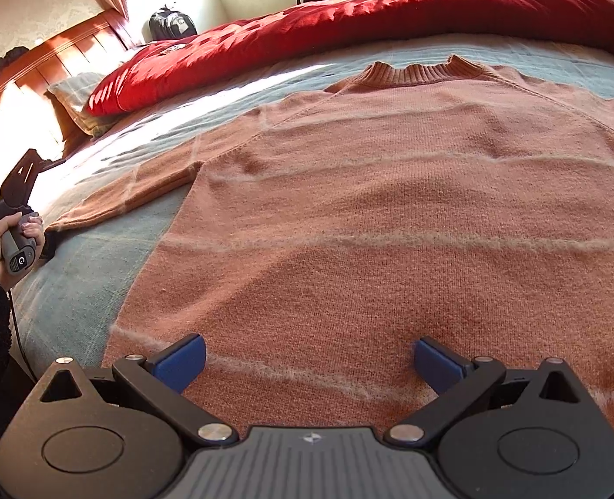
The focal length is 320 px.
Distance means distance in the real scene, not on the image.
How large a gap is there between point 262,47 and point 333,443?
0.828 meters

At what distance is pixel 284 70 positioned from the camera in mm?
618

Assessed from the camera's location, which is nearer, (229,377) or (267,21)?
(229,377)

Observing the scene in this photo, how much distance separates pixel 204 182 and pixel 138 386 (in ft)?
0.911

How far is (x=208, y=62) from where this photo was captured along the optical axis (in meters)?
0.741

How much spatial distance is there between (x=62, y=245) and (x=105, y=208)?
0.326 feet

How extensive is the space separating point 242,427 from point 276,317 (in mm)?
65

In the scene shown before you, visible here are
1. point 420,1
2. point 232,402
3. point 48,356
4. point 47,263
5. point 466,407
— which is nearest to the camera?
point 466,407

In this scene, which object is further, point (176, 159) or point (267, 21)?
point (267, 21)

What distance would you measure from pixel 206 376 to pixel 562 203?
0.254 m

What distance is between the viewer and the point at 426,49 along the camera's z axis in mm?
484

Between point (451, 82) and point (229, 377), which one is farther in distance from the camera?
point (451, 82)

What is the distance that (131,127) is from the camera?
0.791 meters

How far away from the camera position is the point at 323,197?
0.785 ft

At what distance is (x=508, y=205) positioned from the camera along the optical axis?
182 mm

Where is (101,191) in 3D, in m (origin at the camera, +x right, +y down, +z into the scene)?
(-0.338, -0.099, 0.453)

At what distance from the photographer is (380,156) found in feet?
0.832

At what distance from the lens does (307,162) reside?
0.938 feet

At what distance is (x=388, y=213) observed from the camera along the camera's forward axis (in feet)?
0.677

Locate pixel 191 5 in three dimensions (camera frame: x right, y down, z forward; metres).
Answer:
(-0.839, -1.780, 1.751)

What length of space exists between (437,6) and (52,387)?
783mm

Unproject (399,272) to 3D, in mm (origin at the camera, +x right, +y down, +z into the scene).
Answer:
(52, 13, 176)

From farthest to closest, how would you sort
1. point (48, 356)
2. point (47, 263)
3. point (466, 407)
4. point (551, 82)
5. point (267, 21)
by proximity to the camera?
1. point (267, 21)
2. point (47, 263)
3. point (551, 82)
4. point (48, 356)
5. point (466, 407)
